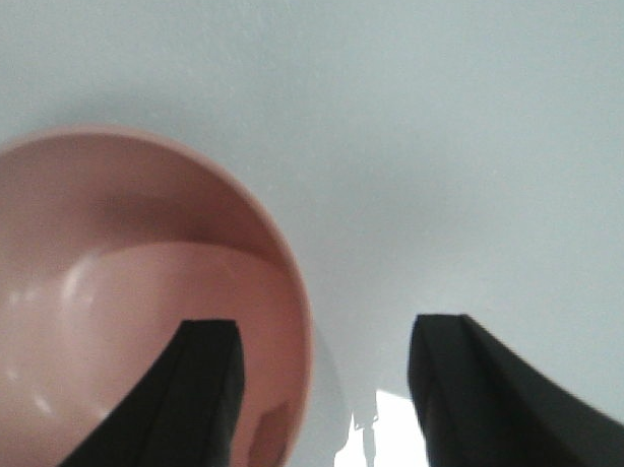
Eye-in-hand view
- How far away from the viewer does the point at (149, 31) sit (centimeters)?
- 20.6cm
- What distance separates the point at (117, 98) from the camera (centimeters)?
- 20.6cm
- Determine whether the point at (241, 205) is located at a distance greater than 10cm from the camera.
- yes
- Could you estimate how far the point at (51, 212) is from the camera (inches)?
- 7.3in
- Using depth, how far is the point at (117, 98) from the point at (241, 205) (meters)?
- 0.074m
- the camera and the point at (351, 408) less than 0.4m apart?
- yes
